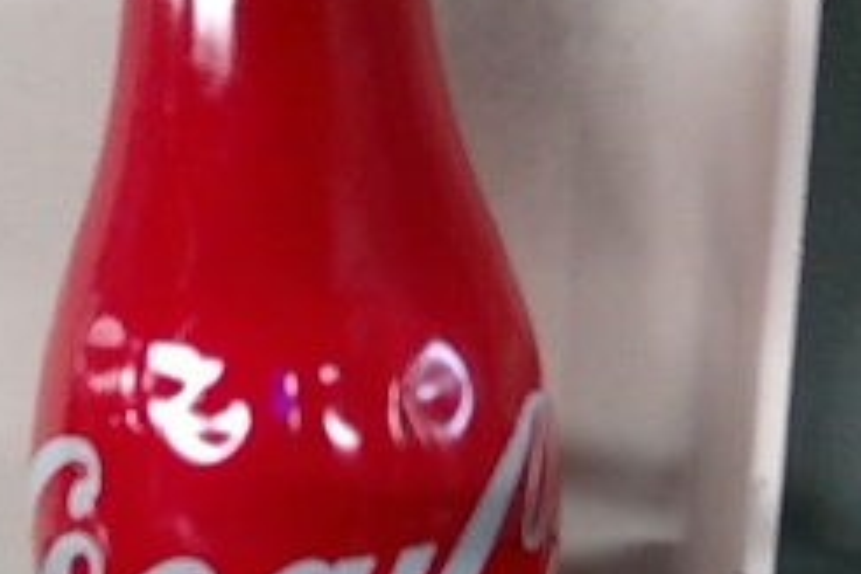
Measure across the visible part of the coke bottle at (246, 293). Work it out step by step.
Actual span: about 4.5 cm
Endpoints: (64, 293), (516, 293)
Span in pixels = 516 - 64 = 452 px
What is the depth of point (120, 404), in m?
0.124
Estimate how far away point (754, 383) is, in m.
0.163
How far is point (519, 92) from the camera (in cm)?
16.6
